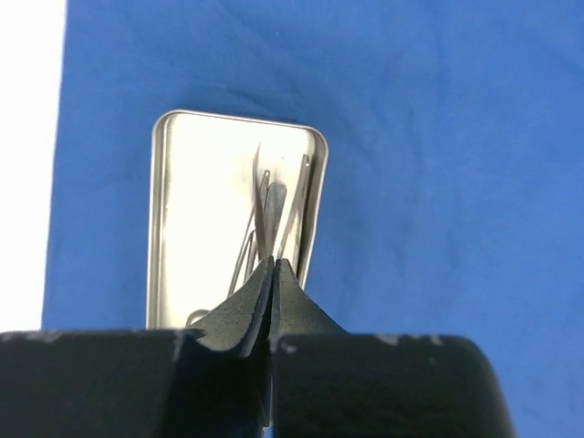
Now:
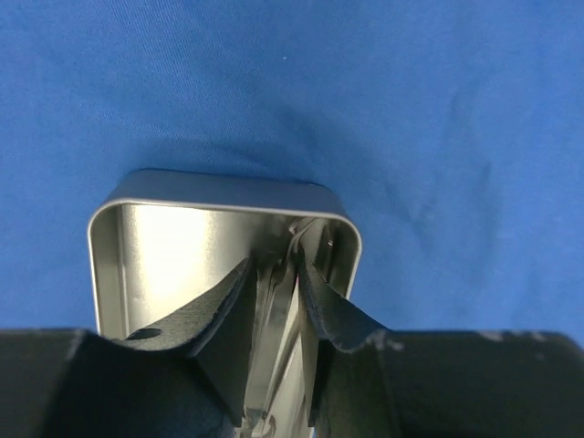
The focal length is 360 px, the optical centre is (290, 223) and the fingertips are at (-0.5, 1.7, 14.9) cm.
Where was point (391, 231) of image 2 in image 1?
[350, 157]
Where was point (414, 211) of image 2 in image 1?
[366, 142]
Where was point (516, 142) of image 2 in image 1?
[428, 95]
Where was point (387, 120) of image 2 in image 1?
[344, 76]
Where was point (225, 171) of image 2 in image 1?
[239, 110]
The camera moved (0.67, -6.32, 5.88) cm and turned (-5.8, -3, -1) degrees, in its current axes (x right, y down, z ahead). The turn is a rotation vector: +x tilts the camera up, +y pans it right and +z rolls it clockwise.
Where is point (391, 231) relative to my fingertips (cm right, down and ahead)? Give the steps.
Match in image 1: (350, 157)
Lens distortion: small
Corrected for the turn = (350, 157) rotated by (5.8, 3, 1) degrees = (373, 119)
Disparity in y = 119 − 231 = -112 px
Pixels from centre = 119 − 223 = -104 px
Depth = (focal length × move down − pixels from centre × move ahead) / disparity = (360 × (-6.32) − (-104) × 5.88) / (-112) = (-2275.2 − (-611.52)) / (-112) = -1663.68 / (-112) = 14.9 cm
Right of the camera = (x − centre x) × depth / focal length = (391 − 290) × 14.9 / 360 = 4.2 cm
Down from the camera = (y − centre y) × depth / focal length = (231 − 223) × 14.9 / 360 = 0.3 cm
From the fingertips = (right, down, depth) − fingertips = (4.2, 0.3, 14.9) − (-0.5, 1.7, 14.9) = (4.7, -1.4, 0.0) cm
Would the fingertips close on that exact spot? maybe
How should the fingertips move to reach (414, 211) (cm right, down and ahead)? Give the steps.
Match in image 1: (366, 142)
Lens distortion: small
Corrected for the turn = (366, 142) rotated by (5.8, 3, 1) degrees = (390, 103)
Disparity in y = 103 − 211 = -108 px
Pixels from centre = 103 − 223 = -120 px
Depth = (focal length × move down − pixels from centre × move ahead) / disparity = (360 × (-6.32) − (-120) × 5.88) / (-108) = (-2275.2 − (-705.6)) / (-108) = -1569.6 / (-108) = 14.5 cm
Right of the camera = (x − centre x) × depth / focal length = (414 − 290) × 14.5 / 360 = 5.0 cm
Down from the camera = (y − centre y) × depth / focal length = (211 − 223) × 14.5 / 360 = -0.5 cm
From the fingertips = (right, down, depth) − fingertips = (5.0, -0.5, 14.5) − (-0.5, 1.7, 14.9) = (5.5, -2.2, -0.4) cm
Would the fingertips close on that exact spot? no
